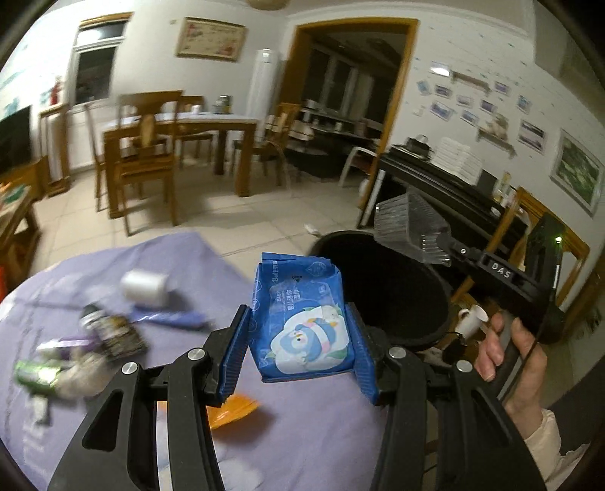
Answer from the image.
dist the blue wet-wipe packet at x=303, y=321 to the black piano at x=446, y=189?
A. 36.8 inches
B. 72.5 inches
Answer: B
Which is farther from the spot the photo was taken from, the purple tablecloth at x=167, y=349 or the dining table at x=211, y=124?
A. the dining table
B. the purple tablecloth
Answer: A
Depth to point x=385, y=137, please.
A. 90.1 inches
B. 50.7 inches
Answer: A
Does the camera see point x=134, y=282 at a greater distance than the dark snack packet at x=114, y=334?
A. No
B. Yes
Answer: B
